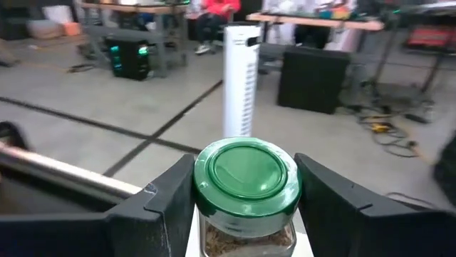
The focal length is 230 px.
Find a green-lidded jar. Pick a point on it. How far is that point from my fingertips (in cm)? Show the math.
Where the fingertips would meet: at (249, 166), depth ≈ 10.9 cm
Green-lidded jar: at (246, 175), depth ≈ 9.0 cm
Ahead = object depth - fingertip depth = 9.0 - 10.9 = -1.9 cm
Right of the fingertips ≈ -0.3 cm
Down from the fingertips ≈ 0.0 cm
Straight-line distance = √(ahead² + right² + down²) = √((-1.9)² + (-0.3)² + 0.0²) = 1.9 cm
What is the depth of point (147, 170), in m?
1.56
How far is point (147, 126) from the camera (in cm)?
204.2
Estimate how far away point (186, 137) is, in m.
1.91
